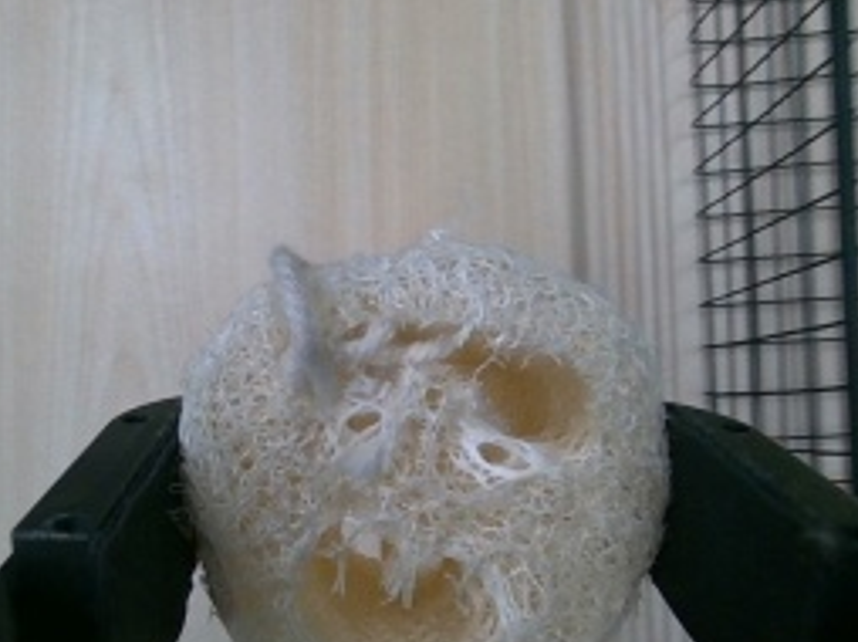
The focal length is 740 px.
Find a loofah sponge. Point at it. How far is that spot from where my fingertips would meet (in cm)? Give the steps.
Where the fingertips would meet: pixel (408, 434), depth ≈ 11.2 cm
Loofah sponge: pixel (427, 467), depth ≈ 7.2 cm
Ahead = object depth - fingertip depth = 7.2 - 11.2 = -4.0 cm
Right of the fingertips ≈ -0.1 cm
Down from the fingertips ≈ 0.1 cm
Straight-line distance = √(ahead² + right² + down²) = √((-4.0)² + (-0.1)² + 0.1²) = 4.0 cm
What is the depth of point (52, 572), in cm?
6.7
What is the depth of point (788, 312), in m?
0.215
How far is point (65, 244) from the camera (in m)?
0.231
